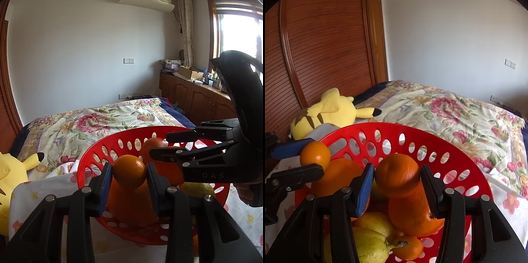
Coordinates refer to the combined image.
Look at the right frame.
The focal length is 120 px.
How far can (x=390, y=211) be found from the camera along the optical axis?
0.121 meters

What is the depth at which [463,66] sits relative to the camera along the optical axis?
1391mm

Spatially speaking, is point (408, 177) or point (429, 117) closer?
point (408, 177)

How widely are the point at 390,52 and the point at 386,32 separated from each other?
1.320 ft

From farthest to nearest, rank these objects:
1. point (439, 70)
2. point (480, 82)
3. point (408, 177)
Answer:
point (439, 70)
point (480, 82)
point (408, 177)

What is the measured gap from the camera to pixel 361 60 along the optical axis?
92.8cm

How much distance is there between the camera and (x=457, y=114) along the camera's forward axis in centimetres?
82.7

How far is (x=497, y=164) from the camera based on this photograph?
48.6 centimetres

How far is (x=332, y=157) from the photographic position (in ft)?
0.598

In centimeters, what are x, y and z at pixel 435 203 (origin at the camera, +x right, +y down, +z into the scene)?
(2.5, 4.6, 6.6)

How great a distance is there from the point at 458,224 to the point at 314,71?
91.8 cm

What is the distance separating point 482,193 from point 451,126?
0.691 metres

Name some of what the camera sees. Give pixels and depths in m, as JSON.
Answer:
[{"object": "blurred orange", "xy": [396, 175], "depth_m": 0.097}]

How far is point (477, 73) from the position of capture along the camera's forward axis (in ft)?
4.399

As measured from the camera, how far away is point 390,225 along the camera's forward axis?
0.390 ft

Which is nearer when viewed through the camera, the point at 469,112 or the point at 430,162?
the point at 430,162

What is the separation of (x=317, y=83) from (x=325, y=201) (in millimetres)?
864

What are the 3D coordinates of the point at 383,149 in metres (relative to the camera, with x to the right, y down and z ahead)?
(-0.024, 0.032, 0.220)
